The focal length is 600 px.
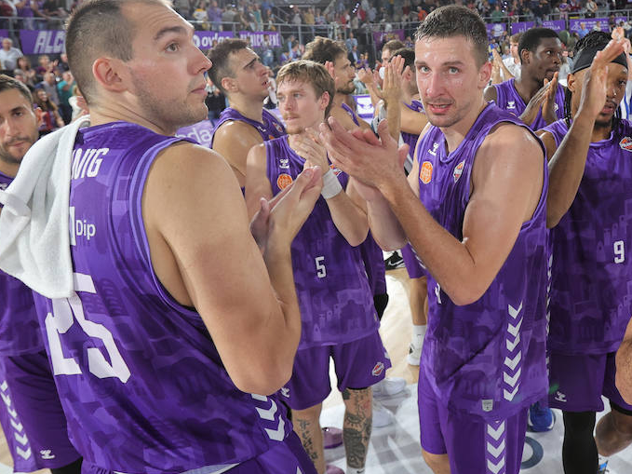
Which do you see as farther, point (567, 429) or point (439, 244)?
point (567, 429)

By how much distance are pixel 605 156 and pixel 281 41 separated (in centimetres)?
1773

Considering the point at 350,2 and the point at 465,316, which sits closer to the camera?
the point at 465,316

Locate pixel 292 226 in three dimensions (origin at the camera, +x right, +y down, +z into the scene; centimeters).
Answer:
(-5, -3, 164)

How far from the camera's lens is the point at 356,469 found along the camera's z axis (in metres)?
3.24

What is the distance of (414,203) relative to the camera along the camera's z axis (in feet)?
5.60

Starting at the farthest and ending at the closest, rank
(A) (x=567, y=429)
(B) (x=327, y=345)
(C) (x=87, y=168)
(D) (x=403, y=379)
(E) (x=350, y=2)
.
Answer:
1. (E) (x=350, y=2)
2. (D) (x=403, y=379)
3. (B) (x=327, y=345)
4. (A) (x=567, y=429)
5. (C) (x=87, y=168)

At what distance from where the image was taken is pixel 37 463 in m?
2.91

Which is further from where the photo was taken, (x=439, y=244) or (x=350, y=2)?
(x=350, y=2)

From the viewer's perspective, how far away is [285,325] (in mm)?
1536

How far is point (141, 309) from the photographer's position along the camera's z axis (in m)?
1.54

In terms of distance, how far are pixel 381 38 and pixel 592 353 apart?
19.9 metres

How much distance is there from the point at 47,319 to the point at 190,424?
0.45 metres

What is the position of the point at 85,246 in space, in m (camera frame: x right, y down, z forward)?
(-0.52, 0.01, 1.54)

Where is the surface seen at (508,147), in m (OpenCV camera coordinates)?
(0.63, -0.29, 1.87)

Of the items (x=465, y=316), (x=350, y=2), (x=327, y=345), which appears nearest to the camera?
(x=465, y=316)

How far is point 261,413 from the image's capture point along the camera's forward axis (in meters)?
1.75

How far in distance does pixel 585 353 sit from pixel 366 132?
1.58 metres

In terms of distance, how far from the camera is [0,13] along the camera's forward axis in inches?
543

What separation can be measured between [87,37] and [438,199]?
48.1 inches

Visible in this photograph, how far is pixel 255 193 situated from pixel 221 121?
98 centimetres

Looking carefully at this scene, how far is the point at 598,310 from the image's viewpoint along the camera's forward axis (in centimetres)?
251

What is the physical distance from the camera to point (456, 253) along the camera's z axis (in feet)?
5.71
